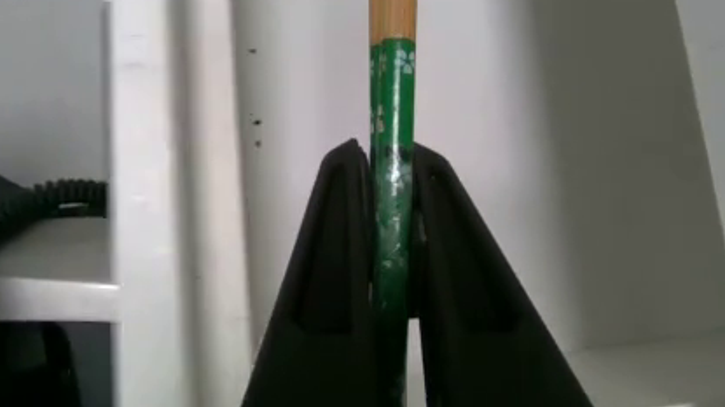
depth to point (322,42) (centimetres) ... 33.5
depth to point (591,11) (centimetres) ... 36.6
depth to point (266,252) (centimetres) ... 31.5
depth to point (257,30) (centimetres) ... 32.9
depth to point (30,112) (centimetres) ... 63.7
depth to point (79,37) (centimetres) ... 65.6
